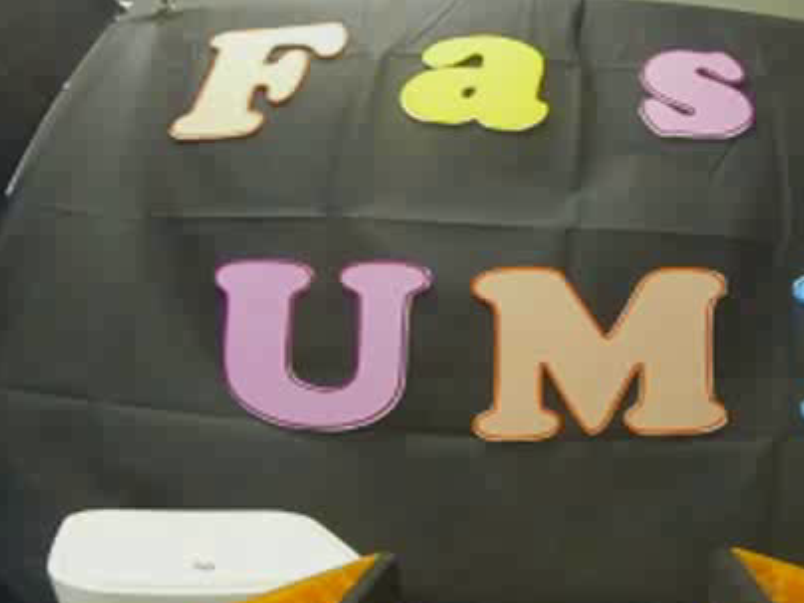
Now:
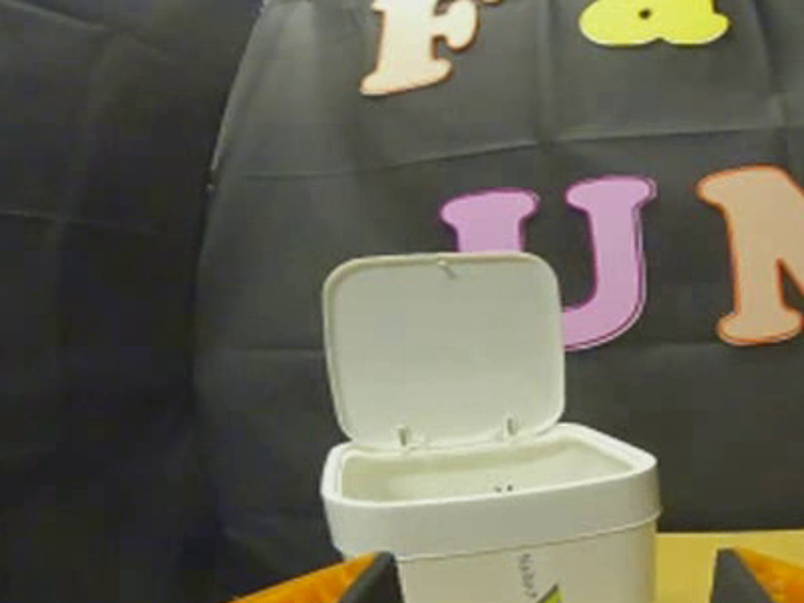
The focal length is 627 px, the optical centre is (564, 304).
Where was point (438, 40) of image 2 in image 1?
[260, 91]
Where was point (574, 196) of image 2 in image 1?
[349, 276]
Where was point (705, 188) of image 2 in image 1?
[480, 283]
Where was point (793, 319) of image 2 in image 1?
[549, 420]
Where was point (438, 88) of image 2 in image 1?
[245, 142]
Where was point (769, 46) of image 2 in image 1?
[582, 140]
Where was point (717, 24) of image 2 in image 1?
[536, 112]
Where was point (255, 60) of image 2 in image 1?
[82, 83]
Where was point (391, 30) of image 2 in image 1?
[218, 72]
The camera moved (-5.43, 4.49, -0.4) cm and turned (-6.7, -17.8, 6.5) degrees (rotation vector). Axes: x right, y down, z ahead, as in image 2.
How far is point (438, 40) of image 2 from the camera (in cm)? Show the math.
Match in image 1: (260, 91)
Lens distortion: too large to triangulate
Estimated depth ≈ 94.2 cm
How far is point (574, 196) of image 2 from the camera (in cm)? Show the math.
Match in image 1: (349, 276)
Lens distortion: too large to triangulate
Estimated depth ≈ 86.0 cm
